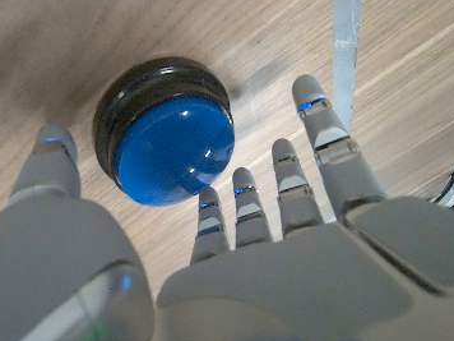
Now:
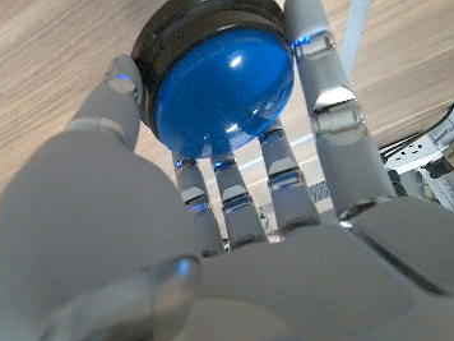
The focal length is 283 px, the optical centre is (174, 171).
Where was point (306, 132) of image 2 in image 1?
hidden
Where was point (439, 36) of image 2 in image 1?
[423, 127]
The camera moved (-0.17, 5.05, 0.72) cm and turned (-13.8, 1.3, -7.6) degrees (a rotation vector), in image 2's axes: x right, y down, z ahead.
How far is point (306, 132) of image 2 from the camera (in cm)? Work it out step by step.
In image 1: hidden, so can't triangulate
Depth by eye ≈ 42.6 cm
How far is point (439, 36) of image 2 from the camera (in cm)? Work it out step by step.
In image 1: (423, 127)
Lens distortion: small, but non-square pixels can throw off triangulation
Depth by eye ≈ 31.6 cm
